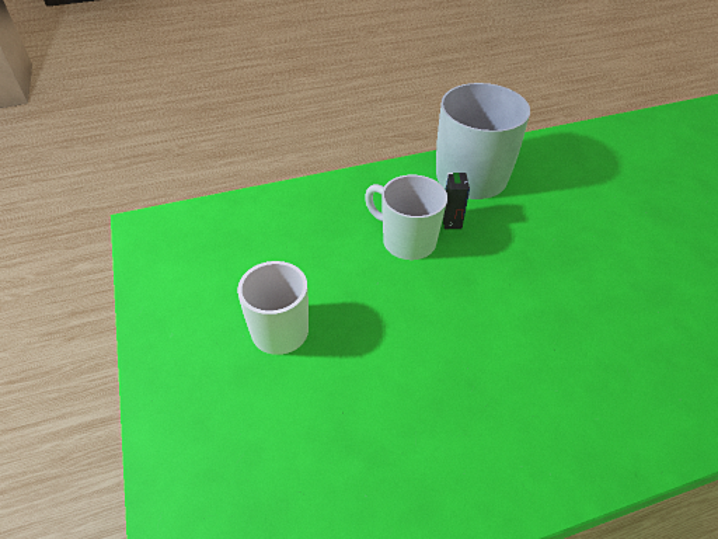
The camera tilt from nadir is 42°.
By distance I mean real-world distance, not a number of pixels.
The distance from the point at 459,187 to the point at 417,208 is 6.6 centimetres.
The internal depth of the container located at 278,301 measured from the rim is 7.6 centimetres.
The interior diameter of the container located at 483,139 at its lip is 11.3 centimetres.
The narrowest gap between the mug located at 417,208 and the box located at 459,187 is 1.3 centimetres.
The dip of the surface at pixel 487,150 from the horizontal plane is 89°.
